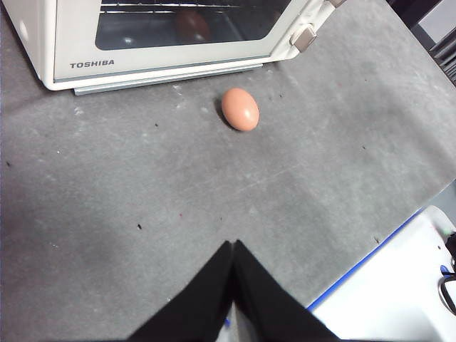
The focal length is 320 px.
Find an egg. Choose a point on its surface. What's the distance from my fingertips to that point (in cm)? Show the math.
Where the fingertips would meet: at (235, 249), depth ≈ 12.3 cm
Egg: at (240, 109), depth ≈ 40.3 cm
Forward = object depth - fingertip depth = 40.3 - 12.3 = 28.0 cm
Right of the fingertips ≈ 0.8 cm
Down from the fingertips ≈ -10.7 cm
Distance = sqrt(forward^2 + right^2 + down^2) = sqrt(28.0^2 + 0.8^2 + (-10.7)^2) = 30.0 cm
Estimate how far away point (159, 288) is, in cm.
29.0
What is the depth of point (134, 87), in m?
0.380
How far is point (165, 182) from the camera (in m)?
0.341
